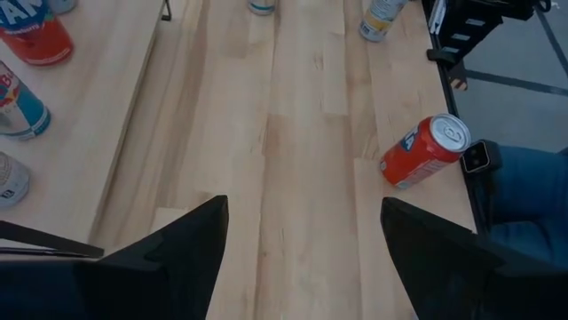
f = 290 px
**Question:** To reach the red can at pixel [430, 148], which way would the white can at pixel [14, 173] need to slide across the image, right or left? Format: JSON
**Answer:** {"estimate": "right"}

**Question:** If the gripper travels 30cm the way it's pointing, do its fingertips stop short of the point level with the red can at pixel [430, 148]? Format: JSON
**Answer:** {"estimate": false}

